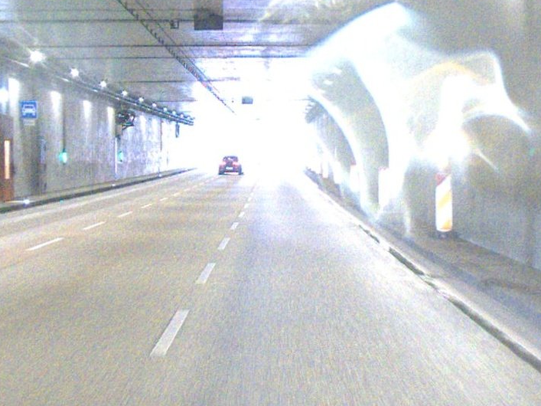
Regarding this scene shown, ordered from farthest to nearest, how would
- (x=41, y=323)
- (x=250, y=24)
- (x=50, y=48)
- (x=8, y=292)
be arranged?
(x=50, y=48), (x=250, y=24), (x=8, y=292), (x=41, y=323)

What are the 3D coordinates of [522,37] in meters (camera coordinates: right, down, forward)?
(3.59, -2.24, 17.48)

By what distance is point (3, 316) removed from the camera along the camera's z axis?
40.0ft

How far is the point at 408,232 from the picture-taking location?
24.3 m

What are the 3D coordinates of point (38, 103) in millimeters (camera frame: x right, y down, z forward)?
(-8246, -3386, 44159)

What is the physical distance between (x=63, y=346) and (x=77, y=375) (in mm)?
1393

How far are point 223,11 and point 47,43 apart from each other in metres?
10.6

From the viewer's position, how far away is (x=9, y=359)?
972cm

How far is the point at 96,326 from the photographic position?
11.7m

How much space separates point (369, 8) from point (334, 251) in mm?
11828

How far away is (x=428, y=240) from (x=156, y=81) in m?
43.5

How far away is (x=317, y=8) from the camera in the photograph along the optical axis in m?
31.6

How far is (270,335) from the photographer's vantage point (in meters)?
10.9

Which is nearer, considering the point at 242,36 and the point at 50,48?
the point at 242,36

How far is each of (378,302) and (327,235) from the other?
38.1 ft

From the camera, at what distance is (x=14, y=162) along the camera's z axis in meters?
40.5

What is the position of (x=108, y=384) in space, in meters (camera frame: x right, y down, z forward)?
(-1.11, 1.19, 8.57)

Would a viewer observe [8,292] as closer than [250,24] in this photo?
Yes

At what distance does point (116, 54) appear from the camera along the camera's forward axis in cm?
4541

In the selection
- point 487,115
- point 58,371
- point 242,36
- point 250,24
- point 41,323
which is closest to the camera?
point 58,371

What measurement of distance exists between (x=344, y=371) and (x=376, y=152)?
34274mm

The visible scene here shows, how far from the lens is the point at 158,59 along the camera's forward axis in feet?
159

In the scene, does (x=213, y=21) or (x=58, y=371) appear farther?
(x=213, y=21)
